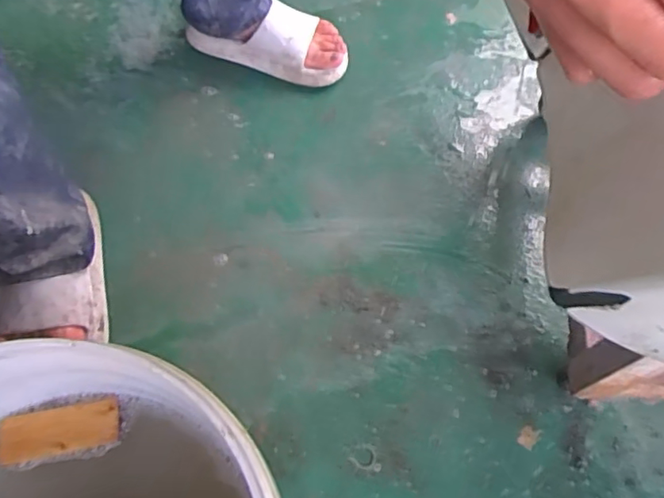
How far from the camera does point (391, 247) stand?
76.6 centimetres

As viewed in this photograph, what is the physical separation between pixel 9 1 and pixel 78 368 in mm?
787

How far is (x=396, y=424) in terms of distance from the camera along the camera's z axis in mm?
661

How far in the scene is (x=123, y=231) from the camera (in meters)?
0.747

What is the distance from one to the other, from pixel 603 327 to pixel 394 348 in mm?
497

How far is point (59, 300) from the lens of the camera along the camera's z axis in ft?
2.081

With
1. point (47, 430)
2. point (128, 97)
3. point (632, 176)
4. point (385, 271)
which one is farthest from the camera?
point (128, 97)

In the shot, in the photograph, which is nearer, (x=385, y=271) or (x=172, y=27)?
(x=385, y=271)

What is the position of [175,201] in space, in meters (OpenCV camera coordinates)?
(-0.218, -0.066, 0.784)

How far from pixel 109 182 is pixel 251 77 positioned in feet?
0.949

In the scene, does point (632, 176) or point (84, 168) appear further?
point (84, 168)

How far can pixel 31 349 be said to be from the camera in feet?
1.149

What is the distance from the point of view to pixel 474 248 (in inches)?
30.41

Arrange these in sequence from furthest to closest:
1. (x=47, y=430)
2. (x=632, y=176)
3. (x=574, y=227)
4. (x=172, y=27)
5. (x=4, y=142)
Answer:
(x=172, y=27)
(x=4, y=142)
(x=47, y=430)
(x=574, y=227)
(x=632, y=176)

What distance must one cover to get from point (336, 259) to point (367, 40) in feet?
1.359

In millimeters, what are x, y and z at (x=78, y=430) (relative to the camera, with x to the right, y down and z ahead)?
(-190, 136, 420)

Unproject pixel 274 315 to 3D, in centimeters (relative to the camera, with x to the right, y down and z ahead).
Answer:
(-7.2, 8.4, 71.2)

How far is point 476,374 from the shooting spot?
0.693 metres

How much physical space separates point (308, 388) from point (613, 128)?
0.530 meters

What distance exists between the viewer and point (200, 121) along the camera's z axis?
0.851m

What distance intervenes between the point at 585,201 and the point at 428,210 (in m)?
0.588

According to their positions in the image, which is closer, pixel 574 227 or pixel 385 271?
pixel 574 227

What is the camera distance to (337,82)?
2.922 ft
